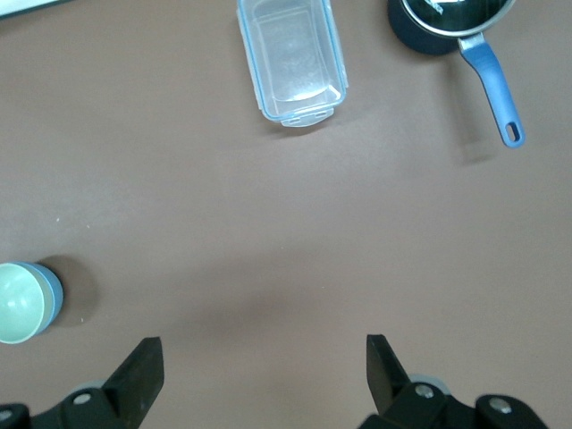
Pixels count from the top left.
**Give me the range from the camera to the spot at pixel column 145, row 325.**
25.1 inches

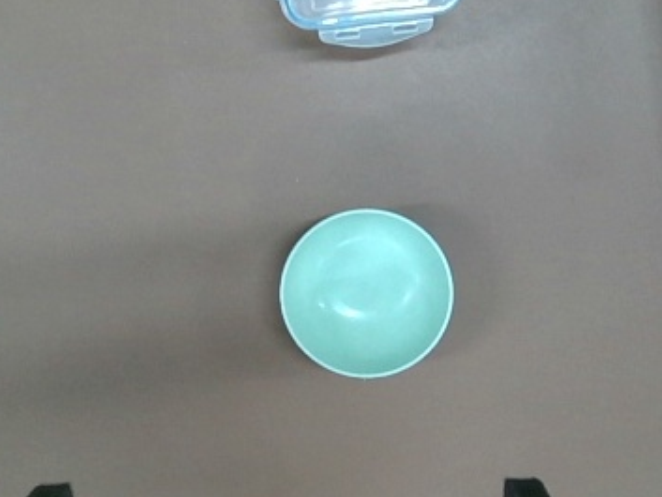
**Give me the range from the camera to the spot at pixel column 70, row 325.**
24.7 inches

